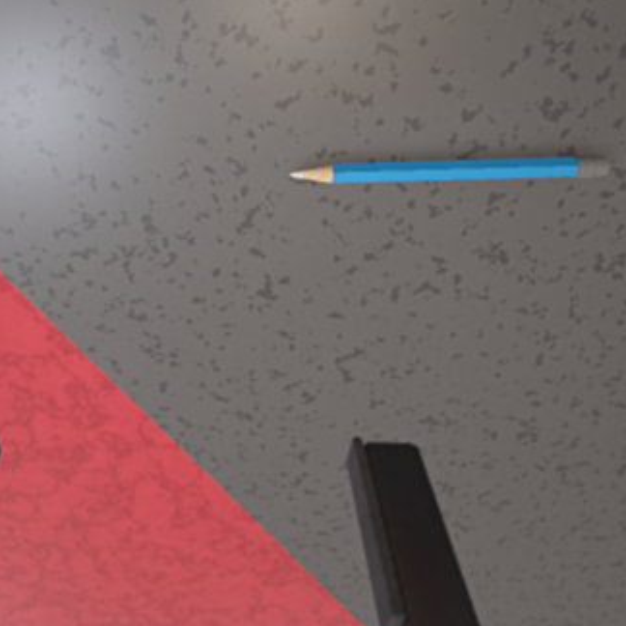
The surface at (507,547) vs the pencil @ (460,169), which is nearer the lens? Return JSON.
Answer:
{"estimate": "pencil @ (460,169)"}
In terms of depth, which comes first from the camera: the surface at (140,310) or the surface at (543,76)? Return JSON.
Answer:
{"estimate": "surface at (543,76)"}
Which is farther away in this picture, the surface at (514,10) or the surface at (294,364)? Return JSON.
Answer:
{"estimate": "surface at (294,364)"}
what is distance of the surface at (557,39) to the camera
[centimetres] Return JSON.
Answer:
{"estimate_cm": 19.9}
Quick check: how far is the pencil @ (460,169) from the surface at (514,10), in centimetres? Return JSON.
Answer:
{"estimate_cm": 6.4}
What's the distance from my viewpoint to the surface at (308,429), in centimetres? Return JSON.
Answer:
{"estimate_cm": 34.9}
Taking depth into account, what's the distance between the surface at (140,310) and the surface at (308,429), in centimetres? Return JSON.
Answer:
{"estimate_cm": 14.2}
How far would I have to move to get from the surface at (543,76) to the surface at (294,364) in a straight line, in centimetres? Return JSON.
Answer:
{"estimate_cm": 19.3}
